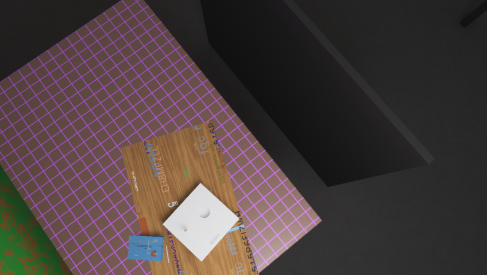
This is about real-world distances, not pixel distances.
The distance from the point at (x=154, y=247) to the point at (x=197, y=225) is 13.2 cm.
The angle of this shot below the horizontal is 79°.
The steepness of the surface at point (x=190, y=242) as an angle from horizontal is 0°.
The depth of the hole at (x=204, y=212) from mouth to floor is 0.9 cm.
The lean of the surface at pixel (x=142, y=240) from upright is 73°.
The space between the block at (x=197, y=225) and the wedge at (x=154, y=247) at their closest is 2.5 cm.
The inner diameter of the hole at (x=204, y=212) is 3.3 cm.
